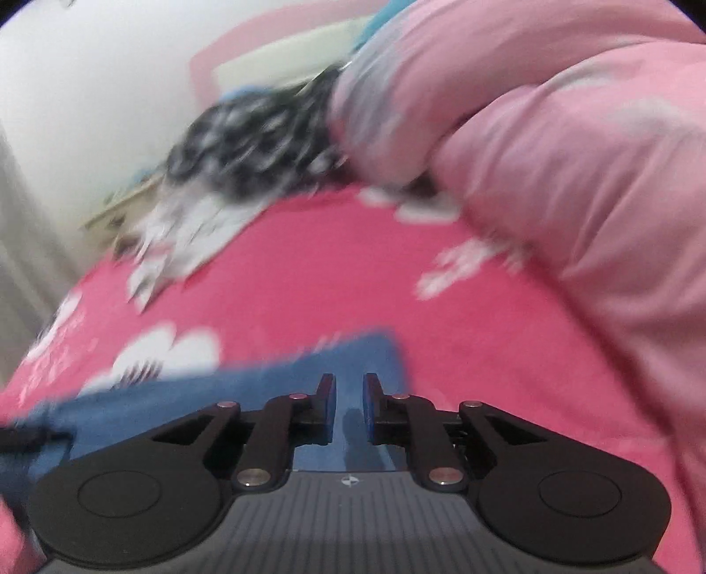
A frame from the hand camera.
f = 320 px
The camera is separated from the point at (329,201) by 0.481m.
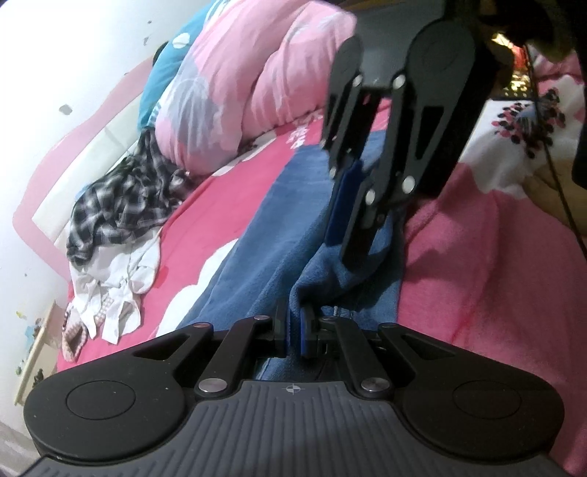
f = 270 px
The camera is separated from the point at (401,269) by 0.190m.
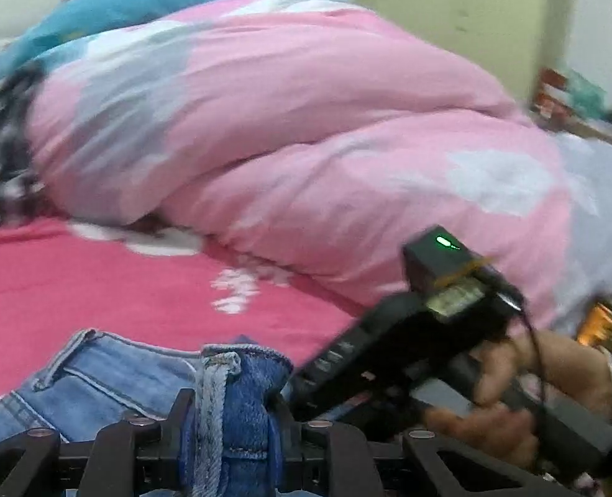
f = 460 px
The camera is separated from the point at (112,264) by 0.488m.
